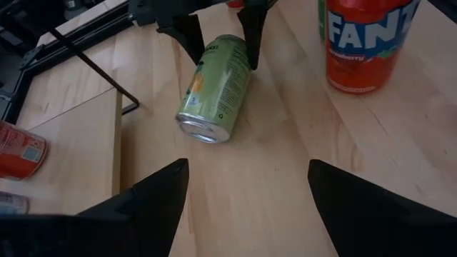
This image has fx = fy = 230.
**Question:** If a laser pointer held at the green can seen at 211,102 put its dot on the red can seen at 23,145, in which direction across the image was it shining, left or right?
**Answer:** left

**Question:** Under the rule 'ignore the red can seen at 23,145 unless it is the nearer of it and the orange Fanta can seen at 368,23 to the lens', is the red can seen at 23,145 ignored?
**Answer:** yes

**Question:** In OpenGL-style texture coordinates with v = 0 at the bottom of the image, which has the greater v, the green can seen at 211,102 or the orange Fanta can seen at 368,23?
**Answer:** the orange Fanta can

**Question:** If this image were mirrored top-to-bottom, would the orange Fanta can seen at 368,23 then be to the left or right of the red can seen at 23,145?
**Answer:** right

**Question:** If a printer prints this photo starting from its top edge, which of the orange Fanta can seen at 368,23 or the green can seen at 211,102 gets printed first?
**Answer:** the orange Fanta can

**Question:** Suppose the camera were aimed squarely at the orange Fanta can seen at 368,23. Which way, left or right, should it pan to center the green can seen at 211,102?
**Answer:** left

